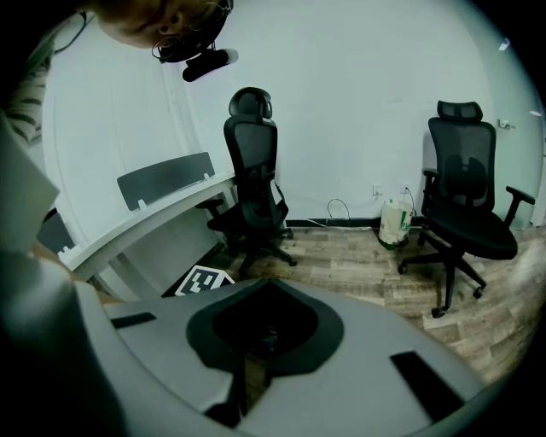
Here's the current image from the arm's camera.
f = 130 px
Prompt: Find a desk and give the pixel.
Response: <153, 218>

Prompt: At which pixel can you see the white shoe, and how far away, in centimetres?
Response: Not in frame.

